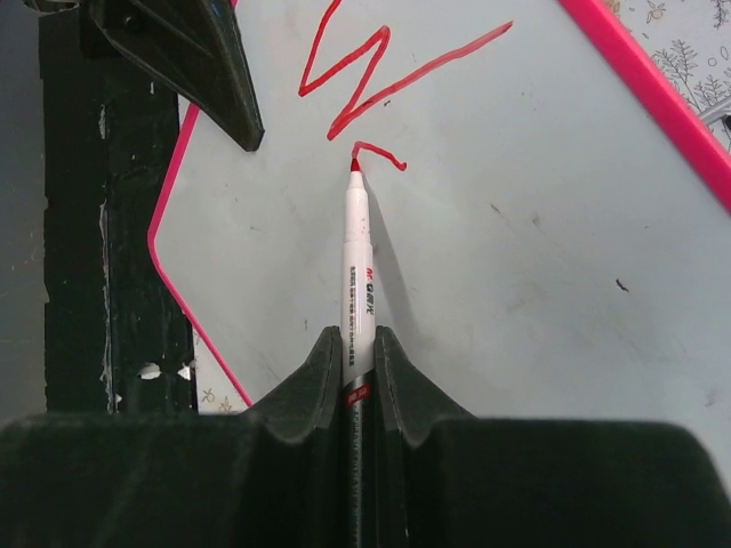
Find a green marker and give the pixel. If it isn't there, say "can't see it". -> can't see it
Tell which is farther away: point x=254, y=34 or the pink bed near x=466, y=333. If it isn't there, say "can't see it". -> can't see it
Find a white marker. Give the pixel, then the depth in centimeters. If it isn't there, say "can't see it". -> x=356, y=263, 14 cm
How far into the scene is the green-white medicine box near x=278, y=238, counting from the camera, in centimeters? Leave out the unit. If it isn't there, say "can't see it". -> can't see it
